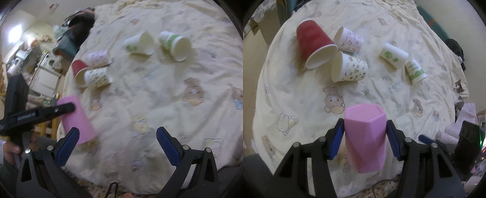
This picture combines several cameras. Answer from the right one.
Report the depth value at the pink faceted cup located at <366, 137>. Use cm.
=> 9.0cm
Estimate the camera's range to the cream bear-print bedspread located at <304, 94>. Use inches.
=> 7.4in
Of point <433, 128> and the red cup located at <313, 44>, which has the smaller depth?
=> the red cup located at <313, 44>
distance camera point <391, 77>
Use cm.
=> 29.6cm
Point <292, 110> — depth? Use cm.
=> 16.1cm
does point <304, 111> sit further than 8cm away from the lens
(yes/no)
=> yes
